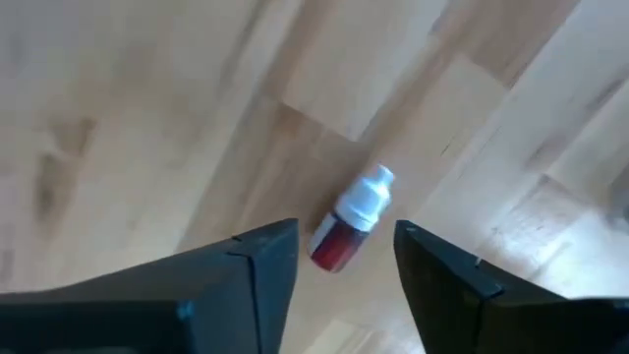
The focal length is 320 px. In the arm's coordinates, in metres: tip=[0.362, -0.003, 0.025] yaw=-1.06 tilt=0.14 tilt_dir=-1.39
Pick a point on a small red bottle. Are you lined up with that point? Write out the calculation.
Small red bottle: pixel (348, 224)
Going straight down, the gripper lands at: (338, 197)
Error right in the image ≈ 0.003 m
Error up in the image ≈ -0.009 m
Image right, in the arm's axes = (cos(yaw), sin(yaw)) = (cos(-1.06), sin(-1.06)) = (0.489, -0.872)
Image up, in the arm's axes = (-sin(yaw), cos(yaw)) = (0.872, 0.489)
Move = error right × image right + error up × image up = 0.003 × (0.489, -0.872) + (-0.009) × (0.872, 0.489) = (-0.006, -0.007) m
New position = tip + move = (0.362, -0.003) + (-0.006, -0.007) = (0.356, -0.010) m
Distance to move = √((-0.006)² + (-0.007)²) = 0.009 m
Lined up (within 0.02 m)? 0.009 < 0.02, so yes
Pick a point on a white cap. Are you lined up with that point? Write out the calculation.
White cap: pixel (366, 200)
Going straight down, the gripper lands at: (338, 197)
Error right in the image ≈ 0.010 m
Error up in the image ≈ 0.001 m
Image right, in the arm's axes = (cos(yaw), sin(yaw)) = (cos(-1.06), sin(-1.06)) = (0.489, -0.872)
Image up, in the arm's axes = (-sin(yaw), cos(yaw)) = (0.872, 0.489)
Move = error right × image right + error up × image up = 0.010 × (0.489, -0.872) + 0.001 × (0.872, 0.489) = (0.006, -0.008) m
New position = tip + move = (0.362, -0.003) + (0.006, -0.008) = (0.368, -0.011) m
Distance to move = √(0.006² + (-0.008)²) = 0.010 m
Lined up (within 0.02 m)? 0.010 < 0.02, so yes
